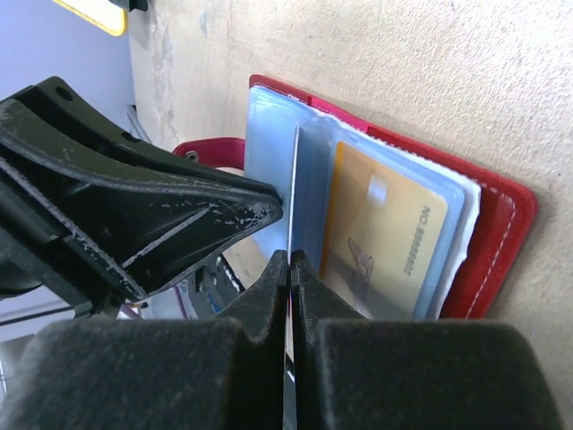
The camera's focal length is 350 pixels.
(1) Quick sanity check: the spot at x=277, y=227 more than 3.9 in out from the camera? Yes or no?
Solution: Yes.
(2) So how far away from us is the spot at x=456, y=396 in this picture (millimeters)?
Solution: 30 mm.
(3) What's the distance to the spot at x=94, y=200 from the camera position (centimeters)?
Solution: 15.0 cm.
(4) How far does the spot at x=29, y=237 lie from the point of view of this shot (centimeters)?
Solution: 14.2 cm.
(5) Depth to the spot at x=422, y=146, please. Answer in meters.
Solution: 0.110 m.
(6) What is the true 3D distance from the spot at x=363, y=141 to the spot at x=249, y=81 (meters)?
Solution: 0.111 m.
